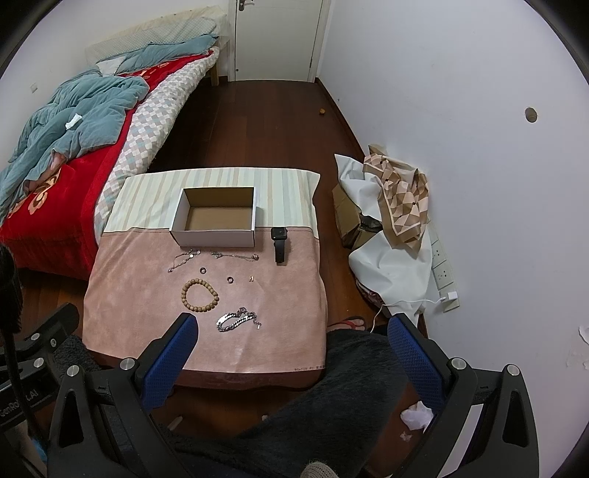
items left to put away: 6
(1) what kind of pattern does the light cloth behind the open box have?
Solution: pale vertical stripes
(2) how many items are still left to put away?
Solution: there are 6 items left to put away.
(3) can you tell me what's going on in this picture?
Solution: it's a bedroom seen from a gripper camera, with an open box, a watch and some jewelry laid out on a pink covered surface, a bed on the left and a white door at the back.
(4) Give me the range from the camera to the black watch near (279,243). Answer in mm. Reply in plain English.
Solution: Around 447 mm.
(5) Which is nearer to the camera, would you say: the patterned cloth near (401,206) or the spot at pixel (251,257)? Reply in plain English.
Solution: That's the spot at pixel (251,257).
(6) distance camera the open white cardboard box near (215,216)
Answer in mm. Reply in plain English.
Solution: It's roughly 504 mm from the lens.
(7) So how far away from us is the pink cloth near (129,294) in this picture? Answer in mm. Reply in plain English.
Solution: It's about 391 mm away.
